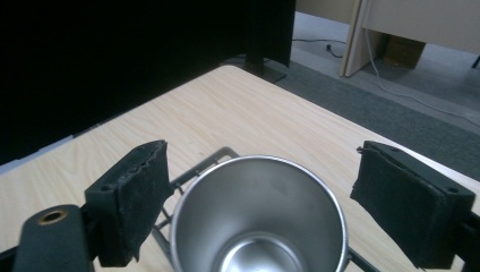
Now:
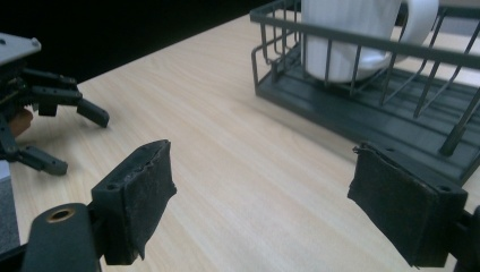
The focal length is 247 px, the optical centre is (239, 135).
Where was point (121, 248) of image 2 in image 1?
on the gripper
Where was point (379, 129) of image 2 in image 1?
out of view
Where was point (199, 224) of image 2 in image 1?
out of view
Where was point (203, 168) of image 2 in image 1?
out of view
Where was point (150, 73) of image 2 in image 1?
[63, 180]
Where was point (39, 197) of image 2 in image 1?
out of view
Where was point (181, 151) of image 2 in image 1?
out of view
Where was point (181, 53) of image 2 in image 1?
[111, 143]
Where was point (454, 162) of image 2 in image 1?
out of view
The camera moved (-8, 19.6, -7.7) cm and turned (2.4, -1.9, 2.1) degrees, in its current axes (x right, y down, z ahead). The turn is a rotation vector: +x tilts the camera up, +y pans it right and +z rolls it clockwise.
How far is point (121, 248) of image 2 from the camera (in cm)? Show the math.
In image 1: it moves with the camera, so can't triangulate
Estimated depth: about 6.6 cm
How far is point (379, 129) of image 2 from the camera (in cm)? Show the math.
In image 1: out of view, so can't triangulate
Estimated depth: about 22.8 cm
